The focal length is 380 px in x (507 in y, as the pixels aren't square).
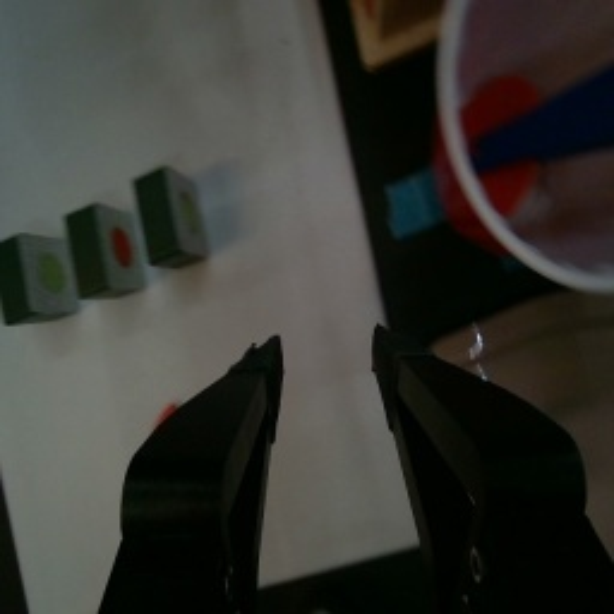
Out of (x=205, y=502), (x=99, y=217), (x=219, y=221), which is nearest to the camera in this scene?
(x=205, y=502)

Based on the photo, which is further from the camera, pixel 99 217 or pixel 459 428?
pixel 99 217

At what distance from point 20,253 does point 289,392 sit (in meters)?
0.164

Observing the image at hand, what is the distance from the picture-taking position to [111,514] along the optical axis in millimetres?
243

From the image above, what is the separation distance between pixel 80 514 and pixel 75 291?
111 millimetres

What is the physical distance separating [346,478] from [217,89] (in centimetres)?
19.5

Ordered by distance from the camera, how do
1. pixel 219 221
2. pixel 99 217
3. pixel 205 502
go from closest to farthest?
pixel 205 502
pixel 99 217
pixel 219 221

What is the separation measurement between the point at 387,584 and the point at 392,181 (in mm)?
179

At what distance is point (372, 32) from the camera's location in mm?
216

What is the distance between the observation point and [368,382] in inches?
8.69

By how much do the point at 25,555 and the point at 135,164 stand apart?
211 millimetres

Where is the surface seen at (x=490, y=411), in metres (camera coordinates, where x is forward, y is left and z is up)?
(0.083, -0.040, -0.017)

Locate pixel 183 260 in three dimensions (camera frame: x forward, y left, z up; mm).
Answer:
(215, 72, 21)

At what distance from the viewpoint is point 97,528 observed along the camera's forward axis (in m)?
0.245

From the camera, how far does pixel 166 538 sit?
7.0cm

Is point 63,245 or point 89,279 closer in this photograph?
point 89,279

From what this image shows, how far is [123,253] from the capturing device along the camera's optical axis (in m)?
0.222

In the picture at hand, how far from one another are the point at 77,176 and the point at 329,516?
23.0cm

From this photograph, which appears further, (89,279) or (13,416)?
(13,416)

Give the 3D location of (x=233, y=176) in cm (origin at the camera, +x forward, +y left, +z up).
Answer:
(23.1, 4.7, 6.1)

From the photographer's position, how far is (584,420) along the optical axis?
8.12 inches

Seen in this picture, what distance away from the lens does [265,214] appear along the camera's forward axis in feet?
0.748

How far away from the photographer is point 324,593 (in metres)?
0.226
